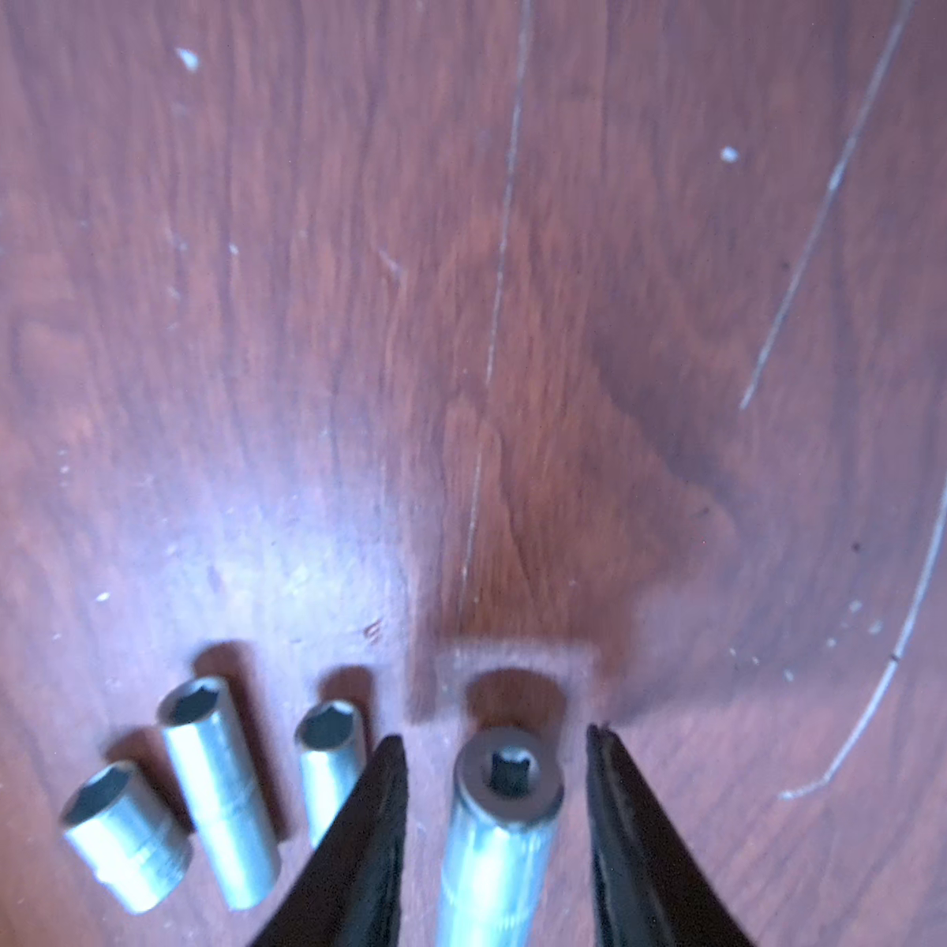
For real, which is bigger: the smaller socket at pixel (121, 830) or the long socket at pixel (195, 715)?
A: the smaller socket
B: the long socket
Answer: B
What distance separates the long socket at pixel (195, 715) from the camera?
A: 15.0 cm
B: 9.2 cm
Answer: B
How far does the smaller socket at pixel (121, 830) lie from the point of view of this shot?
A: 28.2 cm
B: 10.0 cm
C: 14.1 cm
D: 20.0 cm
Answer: B
